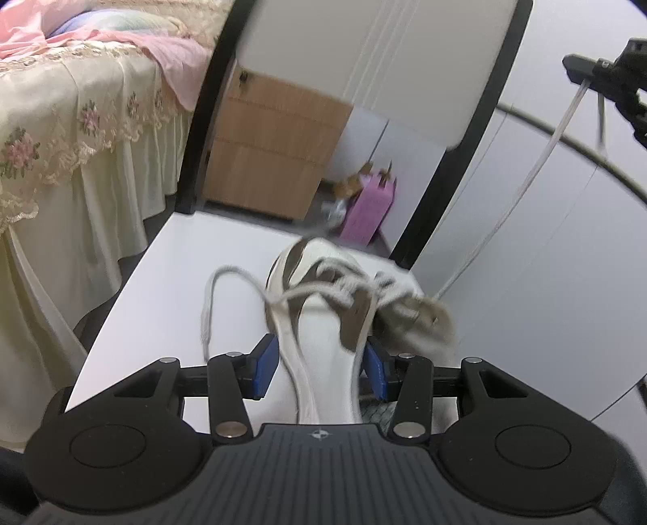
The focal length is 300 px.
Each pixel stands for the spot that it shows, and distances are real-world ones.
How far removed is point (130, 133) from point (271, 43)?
332mm

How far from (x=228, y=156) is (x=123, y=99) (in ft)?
1.872

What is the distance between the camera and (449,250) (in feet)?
2.734

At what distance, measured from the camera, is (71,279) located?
1.077ft

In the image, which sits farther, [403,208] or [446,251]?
[403,208]

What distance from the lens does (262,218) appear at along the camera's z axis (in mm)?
1138

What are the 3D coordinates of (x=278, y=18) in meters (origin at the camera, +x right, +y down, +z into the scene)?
(-0.044, -0.267, 0.237)

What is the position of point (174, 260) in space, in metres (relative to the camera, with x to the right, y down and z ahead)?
(-0.144, -0.009, 0.279)

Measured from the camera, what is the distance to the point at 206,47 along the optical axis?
0.868m

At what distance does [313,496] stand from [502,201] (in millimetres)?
807

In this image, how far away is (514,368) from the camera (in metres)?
0.541

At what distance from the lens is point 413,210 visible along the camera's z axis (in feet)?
3.421

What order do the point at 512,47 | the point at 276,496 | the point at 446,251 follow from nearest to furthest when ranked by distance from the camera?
the point at 276,496
the point at 512,47
the point at 446,251

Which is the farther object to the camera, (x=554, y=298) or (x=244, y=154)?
(x=244, y=154)

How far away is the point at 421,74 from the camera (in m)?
0.287

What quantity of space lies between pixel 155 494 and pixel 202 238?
31.2 centimetres

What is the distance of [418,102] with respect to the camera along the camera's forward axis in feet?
1.010

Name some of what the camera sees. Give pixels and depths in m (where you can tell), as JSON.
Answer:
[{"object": "bed", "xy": [60, 141]}, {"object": "wooden cabinet", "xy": [266, 149], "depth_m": 0.943}, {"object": "white chair seat", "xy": [161, 275], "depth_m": 0.257}, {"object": "pink box", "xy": [370, 210], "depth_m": 1.176}]
